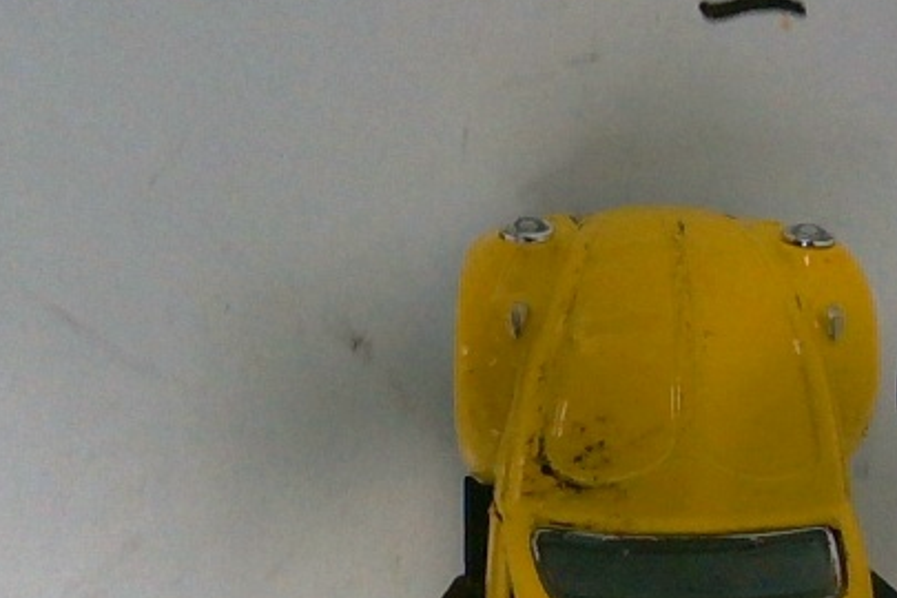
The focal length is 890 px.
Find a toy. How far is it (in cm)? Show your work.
Pixel: (669, 364)
Edges: (491, 567), (867, 565)
Size in the image = sqrt((867 - 491)**2 + (567 - 565)**2) = 376 px
True size ~ 3.5 cm
Distance from the camera = focal length * true size / size in the image = 890 * 3.5 / 376 = 8.3 cm
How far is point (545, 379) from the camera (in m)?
0.087
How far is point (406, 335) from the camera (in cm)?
11.2
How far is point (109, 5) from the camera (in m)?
0.107
